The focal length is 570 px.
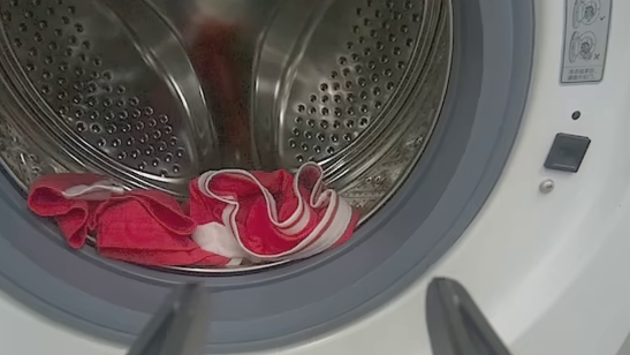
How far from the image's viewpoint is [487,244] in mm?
361

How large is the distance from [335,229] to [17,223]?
0.701 feet

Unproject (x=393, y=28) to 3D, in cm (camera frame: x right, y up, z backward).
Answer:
(8.4, 16.4, -62.8)

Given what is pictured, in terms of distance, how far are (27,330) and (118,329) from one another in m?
0.055

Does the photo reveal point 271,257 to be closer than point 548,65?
No

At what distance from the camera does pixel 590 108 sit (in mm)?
329

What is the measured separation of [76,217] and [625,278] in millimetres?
370

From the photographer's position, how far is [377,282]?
0.360 metres

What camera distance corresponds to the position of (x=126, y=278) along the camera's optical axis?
1.275ft

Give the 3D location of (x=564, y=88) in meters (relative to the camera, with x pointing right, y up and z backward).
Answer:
(0.140, 0.050, -0.321)

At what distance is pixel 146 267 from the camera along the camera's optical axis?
40.5cm

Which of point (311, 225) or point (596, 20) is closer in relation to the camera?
point (596, 20)

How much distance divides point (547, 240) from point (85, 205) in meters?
0.310

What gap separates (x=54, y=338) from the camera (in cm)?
35.0

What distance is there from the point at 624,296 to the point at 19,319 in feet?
1.276

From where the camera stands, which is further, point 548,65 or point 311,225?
point 311,225

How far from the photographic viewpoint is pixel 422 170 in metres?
0.362

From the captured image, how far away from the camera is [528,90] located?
322 millimetres

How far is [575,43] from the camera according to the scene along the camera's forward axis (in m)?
0.310

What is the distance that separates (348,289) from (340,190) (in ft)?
0.341

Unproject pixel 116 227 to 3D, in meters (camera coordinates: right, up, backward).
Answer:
(-0.139, -0.035, -0.392)
